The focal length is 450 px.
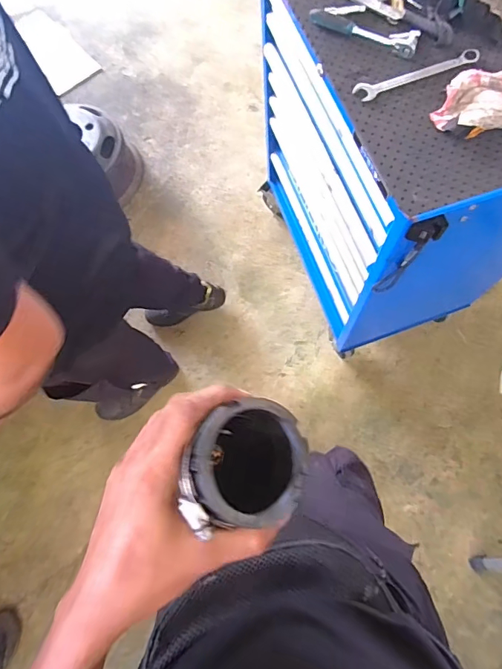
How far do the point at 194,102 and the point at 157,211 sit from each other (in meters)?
0.604

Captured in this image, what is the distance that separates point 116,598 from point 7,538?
4.599ft

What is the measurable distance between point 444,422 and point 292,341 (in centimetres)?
55.9

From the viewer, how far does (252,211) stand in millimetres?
1726

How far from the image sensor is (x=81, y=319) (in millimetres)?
734

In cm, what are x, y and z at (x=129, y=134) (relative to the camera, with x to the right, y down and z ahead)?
(-50.8, -84.6, 184.2)

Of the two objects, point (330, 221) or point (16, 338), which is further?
point (330, 221)

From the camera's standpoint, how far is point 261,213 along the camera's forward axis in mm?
1721

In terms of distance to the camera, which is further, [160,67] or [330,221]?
[160,67]

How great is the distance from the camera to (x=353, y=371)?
5.036ft

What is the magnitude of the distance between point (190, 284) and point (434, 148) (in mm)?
916

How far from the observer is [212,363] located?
1577mm

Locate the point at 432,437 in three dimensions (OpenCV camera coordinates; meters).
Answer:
(0.591, 0.330, 1.457)

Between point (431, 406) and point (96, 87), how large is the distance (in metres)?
1.929

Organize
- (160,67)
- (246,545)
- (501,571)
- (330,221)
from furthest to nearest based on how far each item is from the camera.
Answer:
(160,67), (501,571), (330,221), (246,545)

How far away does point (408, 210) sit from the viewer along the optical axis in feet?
2.073

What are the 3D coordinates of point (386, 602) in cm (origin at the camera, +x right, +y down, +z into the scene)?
(13.8, 26.9, 47.3)

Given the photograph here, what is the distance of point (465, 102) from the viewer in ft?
2.174

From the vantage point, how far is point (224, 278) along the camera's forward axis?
164.4 centimetres

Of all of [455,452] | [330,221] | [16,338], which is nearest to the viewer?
[16,338]

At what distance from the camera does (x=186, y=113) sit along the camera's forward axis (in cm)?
192.0

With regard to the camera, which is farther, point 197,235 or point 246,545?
point 197,235

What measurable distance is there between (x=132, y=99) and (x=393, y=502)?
1918mm
